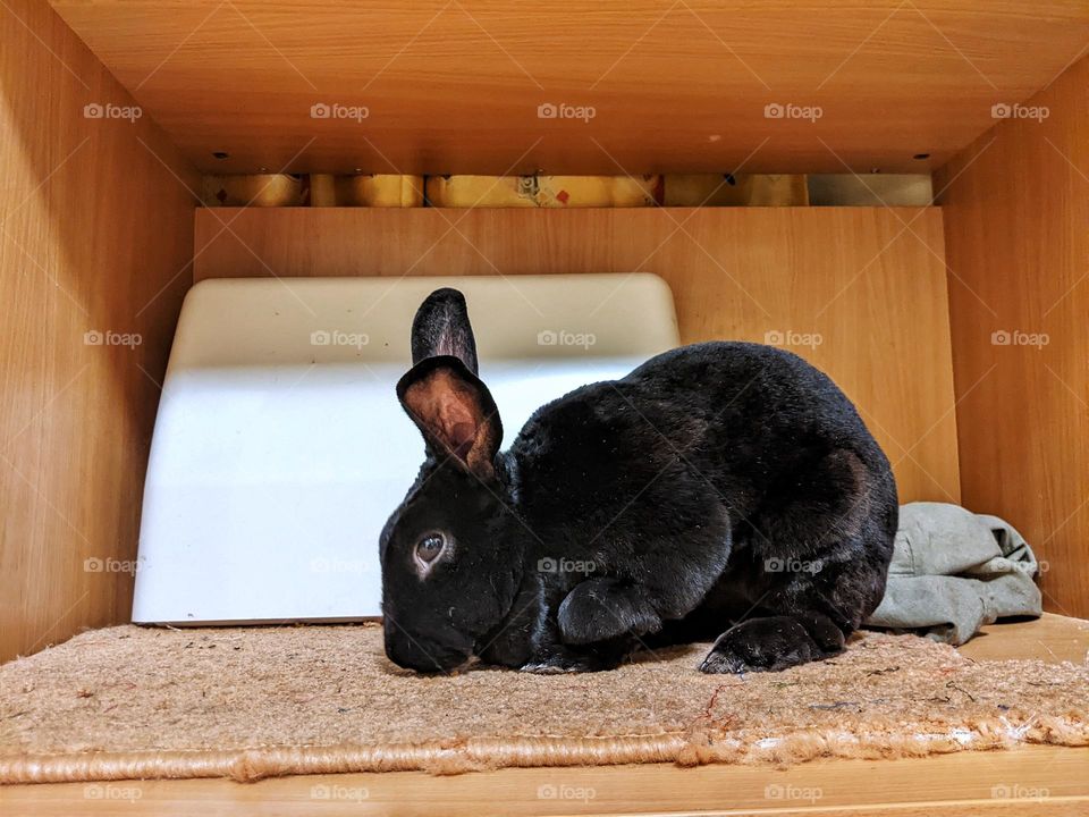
**Question:** Could you tell me how long the black rabbit is in the real world? Measure in cm.
**Answer:** 34.6 cm

**Question:** Determine the physical width of the gray cloth. Measure in cm.
**Answer:** 12.3 cm

**Question:** If I'm looking through this camera, how far away is the gray cloth? Measure in cm.
**Answer:** 109.5 cm

